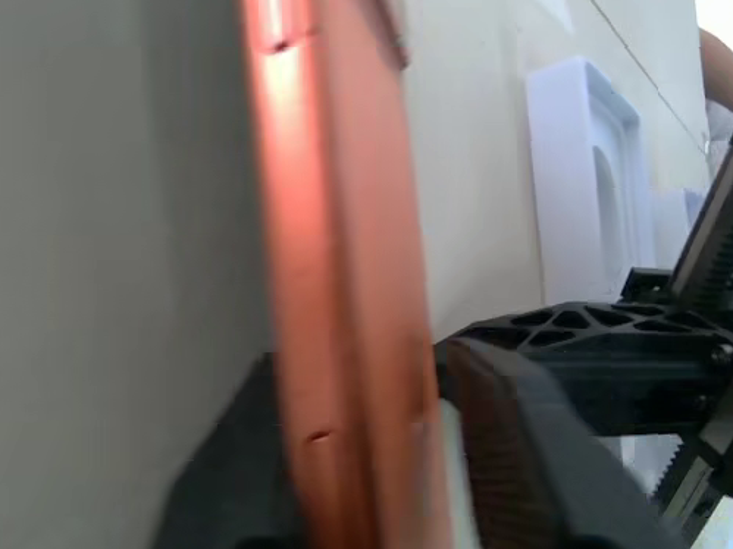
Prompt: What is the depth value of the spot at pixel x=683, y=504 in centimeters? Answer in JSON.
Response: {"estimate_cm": 16.5}

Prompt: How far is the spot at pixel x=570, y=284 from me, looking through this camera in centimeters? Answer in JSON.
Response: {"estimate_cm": 22.1}

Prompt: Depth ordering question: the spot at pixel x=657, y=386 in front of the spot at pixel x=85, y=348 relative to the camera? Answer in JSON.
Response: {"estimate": false}

